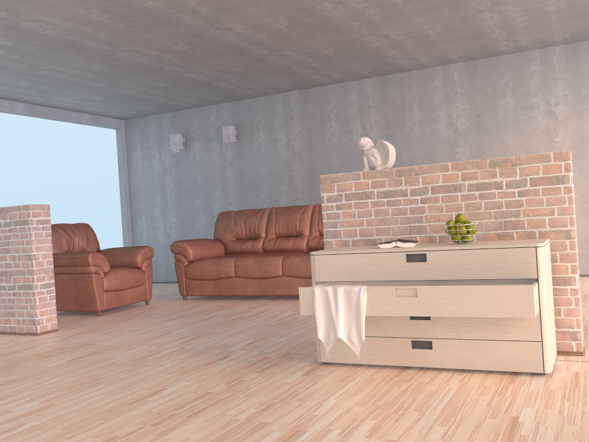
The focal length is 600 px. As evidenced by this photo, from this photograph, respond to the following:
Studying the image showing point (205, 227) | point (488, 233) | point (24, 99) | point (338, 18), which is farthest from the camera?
point (205, 227)

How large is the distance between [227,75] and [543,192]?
4.47 m

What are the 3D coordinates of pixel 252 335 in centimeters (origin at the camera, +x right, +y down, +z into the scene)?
(-29, 81, 426)

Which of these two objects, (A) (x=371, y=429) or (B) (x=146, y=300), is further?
(B) (x=146, y=300)

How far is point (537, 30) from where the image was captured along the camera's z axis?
5.81m

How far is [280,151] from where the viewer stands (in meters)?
7.96

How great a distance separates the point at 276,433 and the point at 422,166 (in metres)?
1.80

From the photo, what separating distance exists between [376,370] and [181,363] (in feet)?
3.84

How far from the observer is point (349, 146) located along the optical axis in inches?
296

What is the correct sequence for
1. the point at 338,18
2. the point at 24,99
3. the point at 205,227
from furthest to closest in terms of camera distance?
the point at 205,227
the point at 24,99
the point at 338,18

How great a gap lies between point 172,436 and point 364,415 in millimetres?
747

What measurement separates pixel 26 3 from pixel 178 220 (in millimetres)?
4650

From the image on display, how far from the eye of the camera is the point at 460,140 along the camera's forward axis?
691 centimetres

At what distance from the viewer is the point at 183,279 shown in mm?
6571

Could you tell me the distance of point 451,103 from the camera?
6947 mm

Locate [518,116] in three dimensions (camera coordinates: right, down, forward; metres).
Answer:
(2.46, -1.15, 6.62)

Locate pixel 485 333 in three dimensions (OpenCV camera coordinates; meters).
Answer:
(0.91, 0.53, 2.86)

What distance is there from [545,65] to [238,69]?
3.31 metres

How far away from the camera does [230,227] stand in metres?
7.11

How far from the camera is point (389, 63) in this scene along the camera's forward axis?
22.1 feet

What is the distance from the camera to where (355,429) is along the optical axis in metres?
2.24

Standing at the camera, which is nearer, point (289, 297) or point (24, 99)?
point (289, 297)

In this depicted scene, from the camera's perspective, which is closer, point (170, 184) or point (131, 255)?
point (131, 255)
